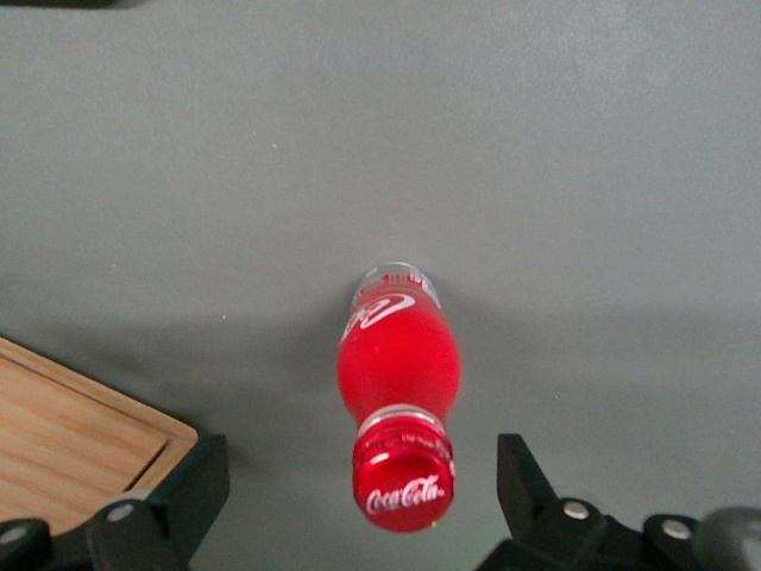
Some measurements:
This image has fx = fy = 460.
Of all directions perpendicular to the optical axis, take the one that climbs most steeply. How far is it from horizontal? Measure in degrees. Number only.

13

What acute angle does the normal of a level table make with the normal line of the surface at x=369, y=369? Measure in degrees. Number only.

76

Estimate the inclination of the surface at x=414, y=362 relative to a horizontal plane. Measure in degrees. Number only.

76

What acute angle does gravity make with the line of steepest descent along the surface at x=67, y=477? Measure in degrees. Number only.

1

